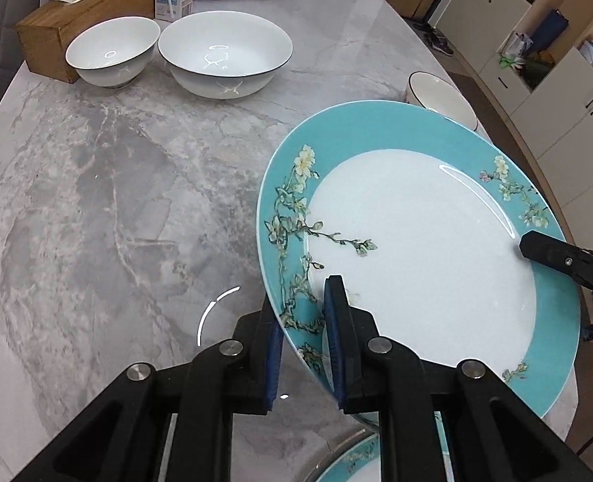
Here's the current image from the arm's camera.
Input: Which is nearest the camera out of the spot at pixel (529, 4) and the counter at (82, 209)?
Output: The counter at (82, 209)
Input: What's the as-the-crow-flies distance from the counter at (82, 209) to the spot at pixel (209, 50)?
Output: 289 mm
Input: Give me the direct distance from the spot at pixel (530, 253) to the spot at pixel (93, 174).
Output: 410 mm
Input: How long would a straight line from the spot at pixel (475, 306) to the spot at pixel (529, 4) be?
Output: 3446 mm
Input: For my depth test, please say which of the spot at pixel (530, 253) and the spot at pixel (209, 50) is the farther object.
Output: The spot at pixel (209, 50)
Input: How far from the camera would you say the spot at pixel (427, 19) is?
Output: 2833 mm
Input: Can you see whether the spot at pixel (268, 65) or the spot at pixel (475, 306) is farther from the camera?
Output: The spot at pixel (268, 65)
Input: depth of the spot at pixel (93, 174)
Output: 289 mm
